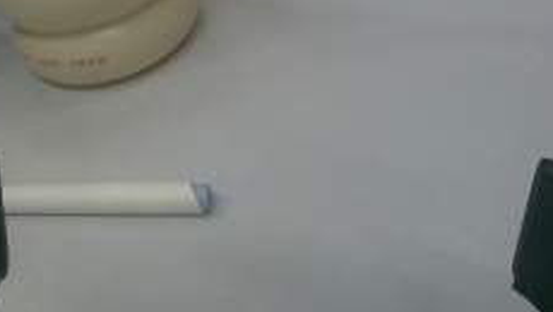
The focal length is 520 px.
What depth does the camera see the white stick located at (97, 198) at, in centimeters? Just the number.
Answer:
19.5
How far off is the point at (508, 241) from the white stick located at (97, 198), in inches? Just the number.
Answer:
5.6
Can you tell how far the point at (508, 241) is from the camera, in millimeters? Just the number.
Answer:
175
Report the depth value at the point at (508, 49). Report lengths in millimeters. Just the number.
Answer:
240
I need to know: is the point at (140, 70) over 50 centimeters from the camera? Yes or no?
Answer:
No.
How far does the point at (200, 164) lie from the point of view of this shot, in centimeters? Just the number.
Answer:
21.5
